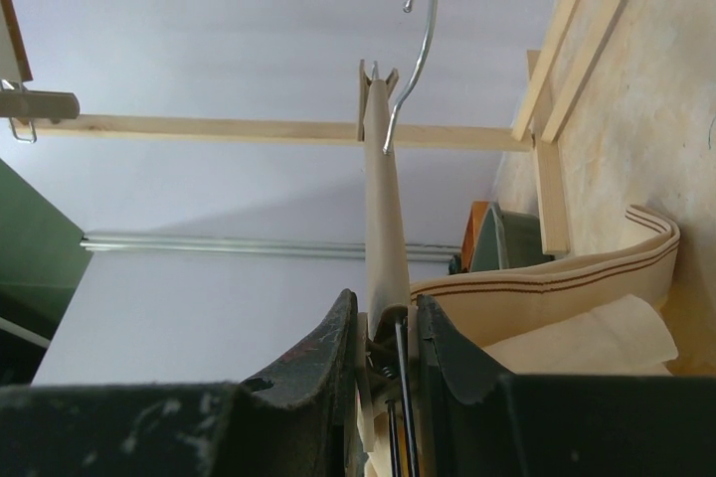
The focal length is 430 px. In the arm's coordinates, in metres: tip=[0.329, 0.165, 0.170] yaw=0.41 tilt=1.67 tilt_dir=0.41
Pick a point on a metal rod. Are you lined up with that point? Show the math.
Metal rod: pixel (400, 320)
Where the gripper would land if it went straight down: (408, 301)
Error right in the image ≈ -0.010 m
Error up in the image ≈ -0.006 m
Image right, in the arm's axes = (cos(yaw), sin(yaw)) = (cos(0.41), sin(0.41)) = (0.917, 0.399)
Image up, in the arm's axes = (-sin(yaw), cos(yaw)) = (-0.399, 0.917)
Move = error right · image right + error up · image up = -0.010 · (0.917, 0.399) + (-0.006) · (-0.399, 0.917) = (-0.007, -0.009) m
Goal = tip + move = (0.329, 0.165) + (-0.007, -0.009) = (0.322, 0.156) m
Length of the move = √((-0.007)² + (-0.009)²) = 0.011 m
Lined up (within 0.02 m)? 0.011 < 0.02, so yes
